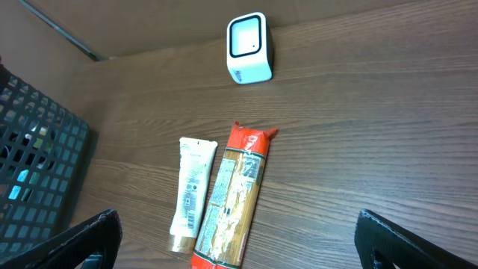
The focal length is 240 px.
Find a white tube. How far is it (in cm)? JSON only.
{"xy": [198, 149], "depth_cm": 46.8}
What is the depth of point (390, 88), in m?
0.405
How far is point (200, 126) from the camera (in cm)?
55.1
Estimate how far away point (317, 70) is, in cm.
48.4
